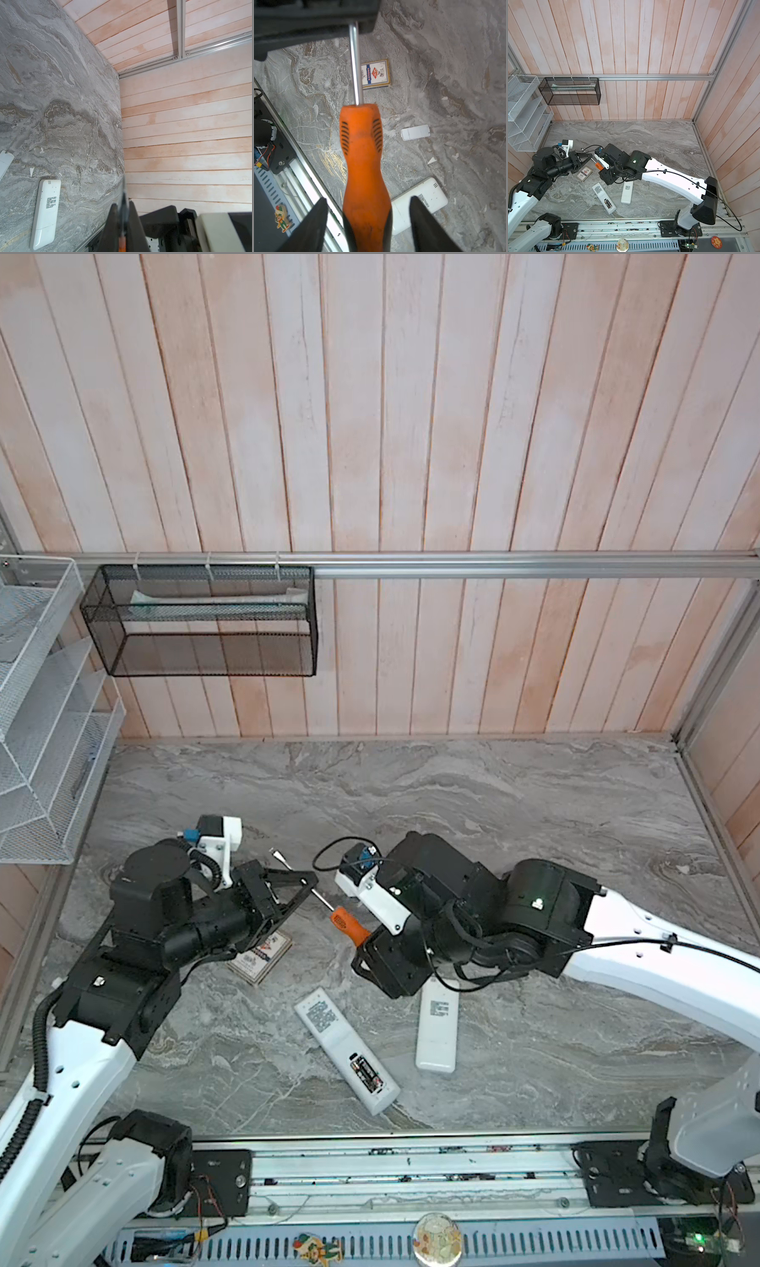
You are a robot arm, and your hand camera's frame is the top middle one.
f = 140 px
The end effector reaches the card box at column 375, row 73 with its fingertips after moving 2.1 centimeters right, 3.8 centimeters up and 28.3 centimeters forward.
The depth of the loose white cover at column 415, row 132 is 31.2 centimeters.
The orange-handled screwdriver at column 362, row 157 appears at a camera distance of 6.9 centimeters.
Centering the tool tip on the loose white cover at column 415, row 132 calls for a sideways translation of 10.8 centimeters right.
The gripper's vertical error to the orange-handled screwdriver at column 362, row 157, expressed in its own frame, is 4.3 centimeters up.
